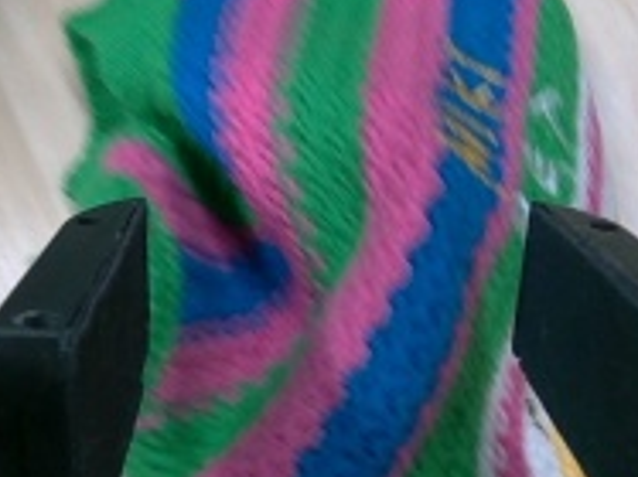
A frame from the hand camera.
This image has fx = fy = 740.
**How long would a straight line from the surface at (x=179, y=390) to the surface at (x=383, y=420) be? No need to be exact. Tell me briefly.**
About 3 cm apart.

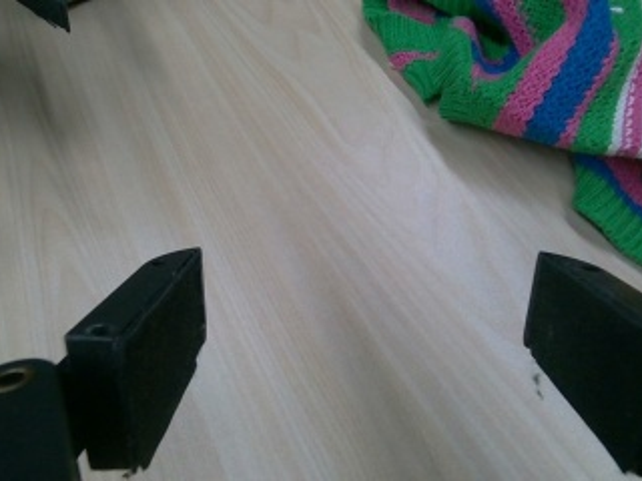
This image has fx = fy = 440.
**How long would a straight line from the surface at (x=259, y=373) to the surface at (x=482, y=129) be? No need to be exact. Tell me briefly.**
About 16 cm apart.

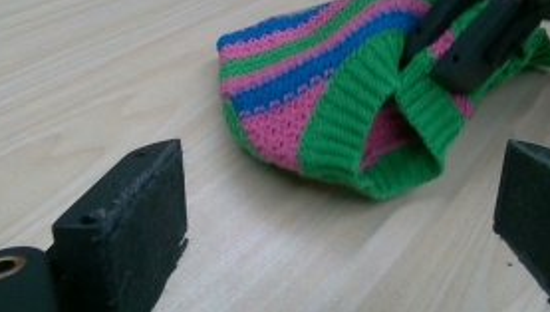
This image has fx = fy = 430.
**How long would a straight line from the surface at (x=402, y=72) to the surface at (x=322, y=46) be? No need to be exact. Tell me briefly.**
About 4 cm apart.

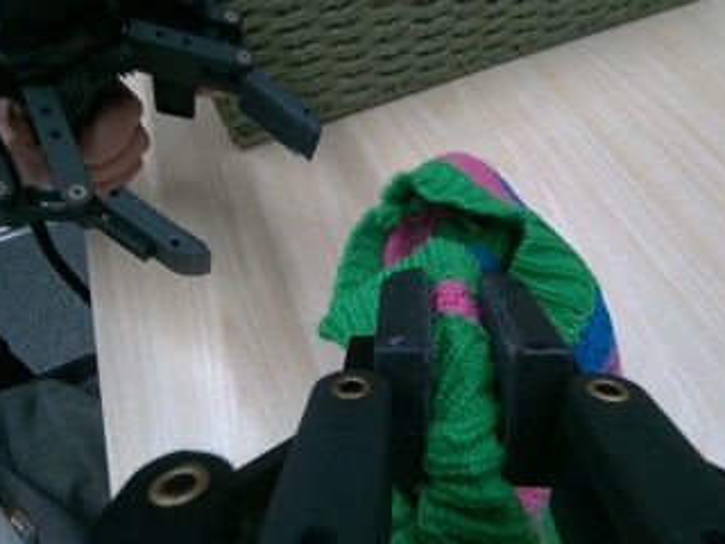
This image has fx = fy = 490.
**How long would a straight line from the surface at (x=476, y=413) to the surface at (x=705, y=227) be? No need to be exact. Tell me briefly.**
About 25 cm apart.

